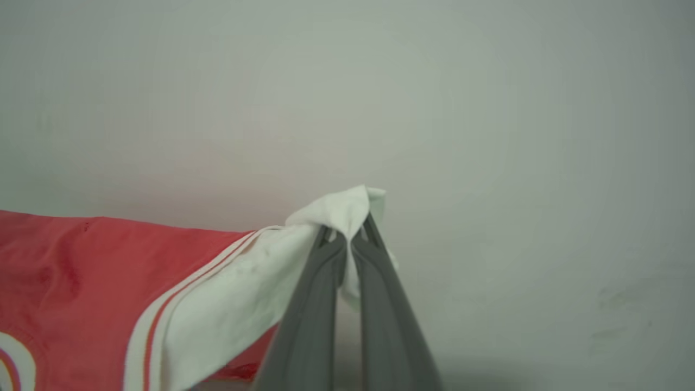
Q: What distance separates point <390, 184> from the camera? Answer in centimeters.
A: ~28.0 centimeters
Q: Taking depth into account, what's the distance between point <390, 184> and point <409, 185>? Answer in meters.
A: ~0.019 meters
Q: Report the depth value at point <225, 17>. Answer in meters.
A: ~0.216 meters
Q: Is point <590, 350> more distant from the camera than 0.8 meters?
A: no
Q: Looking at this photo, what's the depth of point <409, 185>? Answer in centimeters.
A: ~27.9 centimeters
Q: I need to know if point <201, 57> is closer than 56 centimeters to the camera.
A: yes
